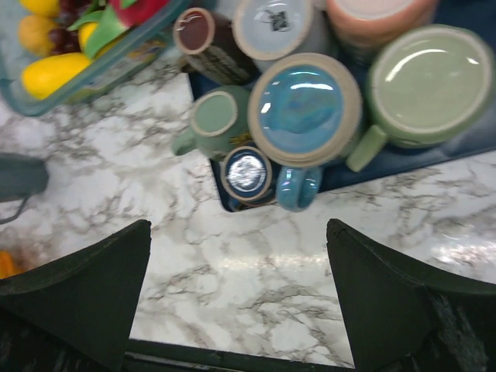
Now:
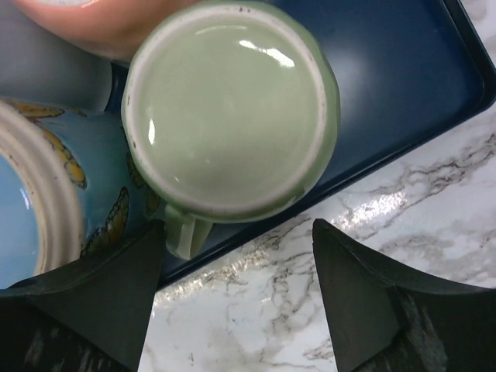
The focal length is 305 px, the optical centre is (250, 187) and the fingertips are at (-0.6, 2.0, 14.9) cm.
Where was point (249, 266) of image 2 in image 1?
[386, 195]
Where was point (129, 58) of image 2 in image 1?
[377, 47]
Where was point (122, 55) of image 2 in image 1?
[370, 46]
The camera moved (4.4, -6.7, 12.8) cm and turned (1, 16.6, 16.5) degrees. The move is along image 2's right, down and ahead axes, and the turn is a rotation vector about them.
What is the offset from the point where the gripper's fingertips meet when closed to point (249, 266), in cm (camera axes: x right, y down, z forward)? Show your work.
In image 1: (386, 195)
Lens distortion: small
Without the rotation = (386, 195) rotated by (-1, -16.6, -16.5) degrees = (289, 176)
Disparity in y = 176 - 266 = -90 px
Pixels from centre = 176 - 187 = -11 px
Depth = (focal length * move down - pixels from centre * move ahead) / disparity = (305 * (-6.7) - (-11) * 12.8) / (-90) = (-2043.5 - (-140.8)) / (-90) = -1902.7 / (-90) = 21.1 cm
Right of the camera = (x - centre x) * depth / focal length = (249 - 250) * 21.1 / 305 = -0.1 cm
Down from the camera = (y - centre y) * depth / focal length = (266 - 187) * 21.1 / 305 = 5.5 cm
Offset = (right, down, depth) - fingertips = (-0.1, 5.5, 21.1) - (-0.6, 2.0, 14.9) = (0.5, 3.5, 6.2) cm
Between the fingers? no
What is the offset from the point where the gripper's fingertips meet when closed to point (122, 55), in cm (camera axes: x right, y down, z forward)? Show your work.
In image 1: (370, 46)
Lens distortion: small
Without the rotation = (370, 46) rotated by (-1, -16.6, -16.5) degrees = (236, 45)
Disparity in x = 236 - 122 = 114 px
Pixels from centre = 236 - 250 = -14 px
Depth = (focal length * move right - pixels from centre * move ahead) / disparity = (305 * 4.4 - (-14) * 12.8) / 114 = (1342 - (-179.2)) / 114 = 1521.2 / 114 = 13.3 cm
Right of the camera = (x - centre x) * depth / focal length = (122 - 250) * 13.3 / 305 = -5.6 cm
Down from the camera = (y - centre y) * depth / focal length = (55 - 187) * 13.3 / 305 = -5.8 cm
Offset = (right, down, depth) - fingertips = (-5.6, -5.8, 13.3) - (-0.6, 2.0, 14.9) = (-5.0, -7.8, -1.6) cm
Between the fingers? no
